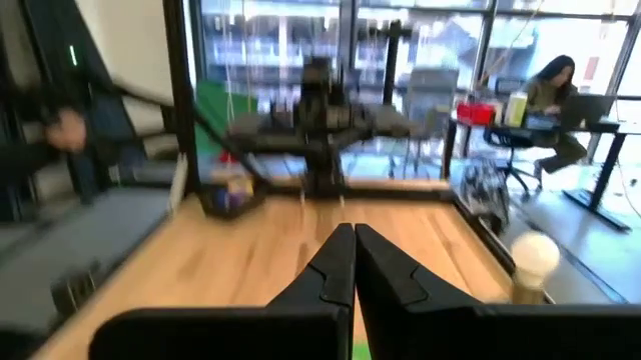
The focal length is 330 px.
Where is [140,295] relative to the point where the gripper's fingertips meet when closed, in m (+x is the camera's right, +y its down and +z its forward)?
(-0.319, 0.173, 0.423)

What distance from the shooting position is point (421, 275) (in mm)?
69

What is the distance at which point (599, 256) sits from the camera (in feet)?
7.440

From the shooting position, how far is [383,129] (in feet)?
3.988

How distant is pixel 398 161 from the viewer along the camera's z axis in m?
3.364

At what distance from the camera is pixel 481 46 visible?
11.135 feet

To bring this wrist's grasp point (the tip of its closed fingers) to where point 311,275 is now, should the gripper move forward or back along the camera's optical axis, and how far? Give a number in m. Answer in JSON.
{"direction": "back", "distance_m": 0.040}

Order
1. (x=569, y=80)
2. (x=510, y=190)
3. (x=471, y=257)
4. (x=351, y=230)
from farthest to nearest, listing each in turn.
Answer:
(x=510, y=190) > (x=569, y=80) > (x=471, y=257) > (x=351, y=230)

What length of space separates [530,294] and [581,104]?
2.719 m

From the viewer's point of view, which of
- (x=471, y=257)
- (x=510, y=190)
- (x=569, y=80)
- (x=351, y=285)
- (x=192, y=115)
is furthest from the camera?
(x=510, y=190)

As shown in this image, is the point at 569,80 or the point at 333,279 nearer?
the point at 333,279

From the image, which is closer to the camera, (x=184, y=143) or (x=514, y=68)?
(x=184, y=143)

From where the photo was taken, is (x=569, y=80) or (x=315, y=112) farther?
(x=569, y=80)

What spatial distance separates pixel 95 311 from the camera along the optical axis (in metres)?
0.494

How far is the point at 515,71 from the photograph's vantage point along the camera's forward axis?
349.9 centimetres

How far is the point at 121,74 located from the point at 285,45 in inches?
64.50

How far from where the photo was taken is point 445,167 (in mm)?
2940

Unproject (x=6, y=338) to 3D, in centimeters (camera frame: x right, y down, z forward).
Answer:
(-44.0, 21.7, 44.4)

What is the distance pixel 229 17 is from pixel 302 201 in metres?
3.276

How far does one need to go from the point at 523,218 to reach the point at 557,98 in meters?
1.104

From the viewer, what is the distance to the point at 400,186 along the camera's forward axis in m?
0.978

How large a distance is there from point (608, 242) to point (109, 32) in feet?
14.680

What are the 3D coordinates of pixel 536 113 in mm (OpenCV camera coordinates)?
(1738, -555, 2678)

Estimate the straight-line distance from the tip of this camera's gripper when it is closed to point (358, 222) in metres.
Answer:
0.697

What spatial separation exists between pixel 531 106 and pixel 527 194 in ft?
3.109

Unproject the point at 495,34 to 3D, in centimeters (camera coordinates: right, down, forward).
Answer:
(174.7, -151.8, 335.1)

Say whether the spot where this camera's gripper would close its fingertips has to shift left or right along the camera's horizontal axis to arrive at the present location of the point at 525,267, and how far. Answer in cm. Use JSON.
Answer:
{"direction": "right", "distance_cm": 27.1}
